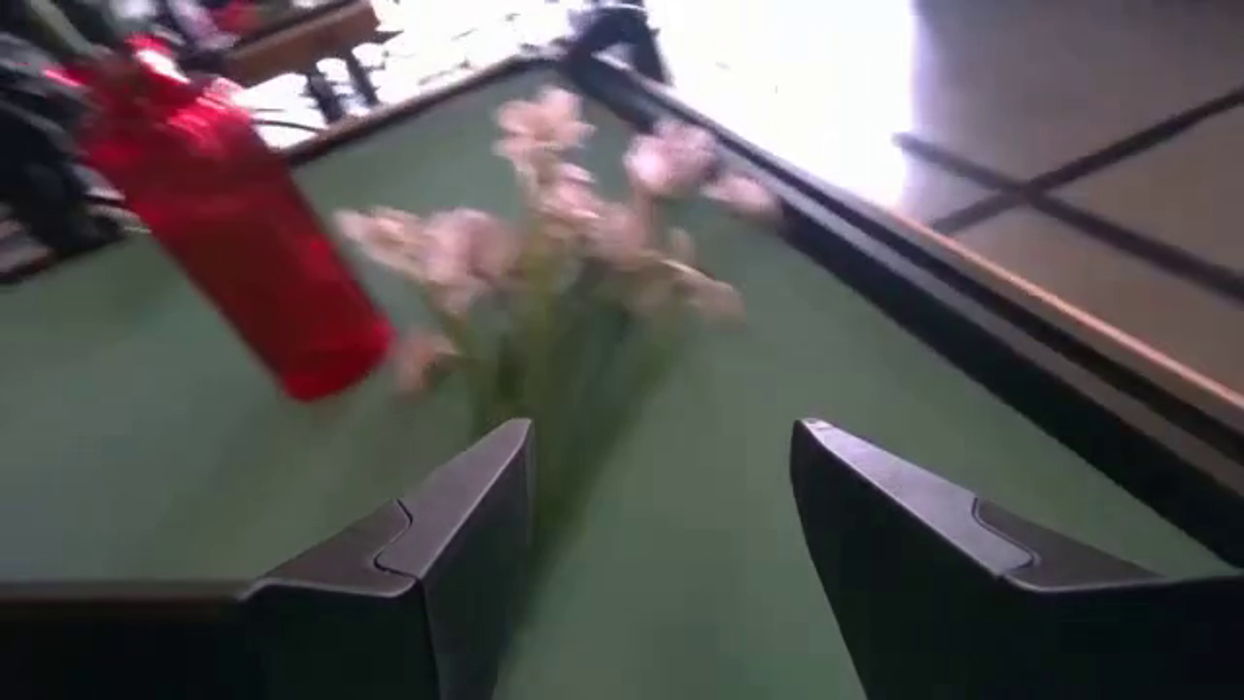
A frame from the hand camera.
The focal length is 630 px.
The red vase is approximately 5 centimeters in width.
The pale pink-white flower spray lies at roughly 23 centimeters from the camera.
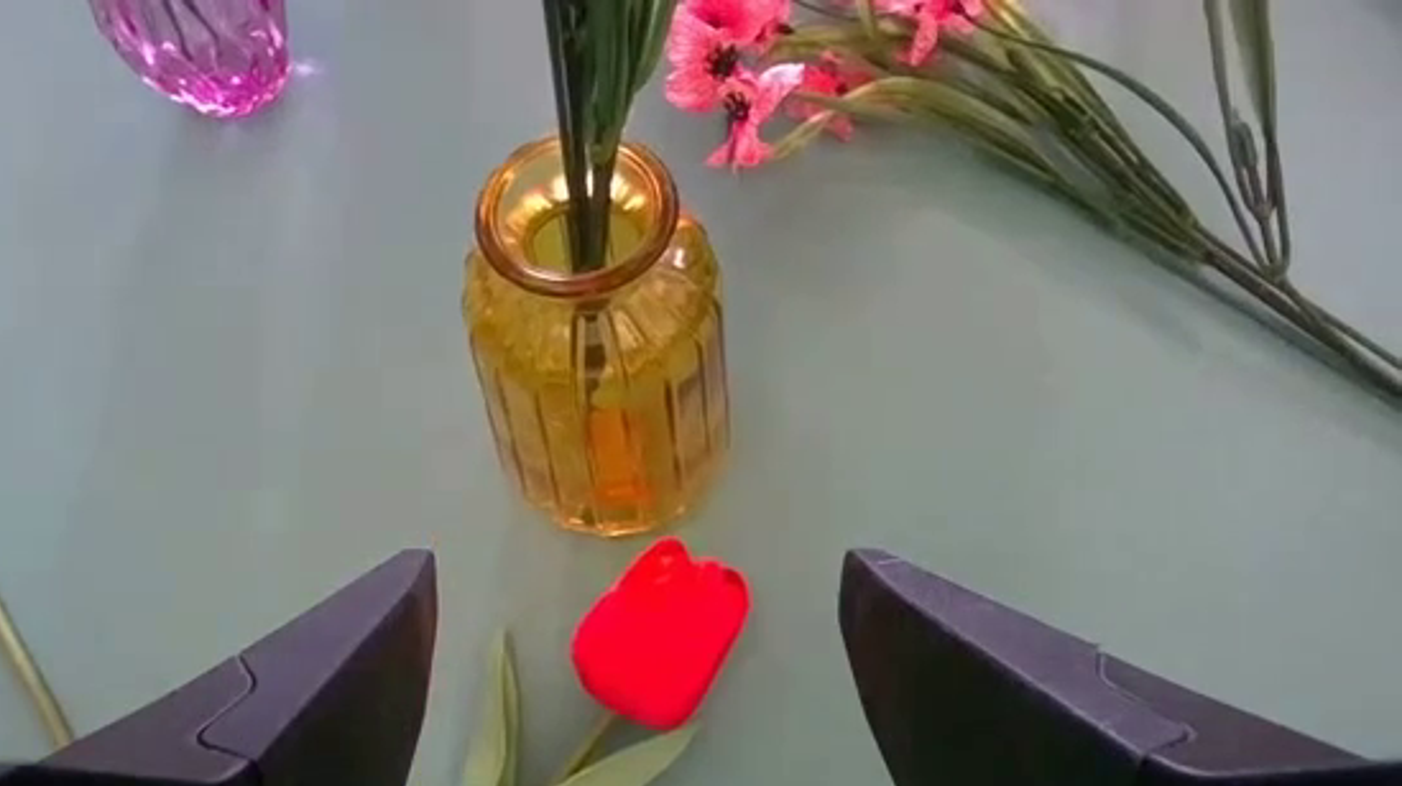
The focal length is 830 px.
The red tulip is approximately 4 centimeters in width.
The red tulip lies at roughly 21 centimeters from the camera.
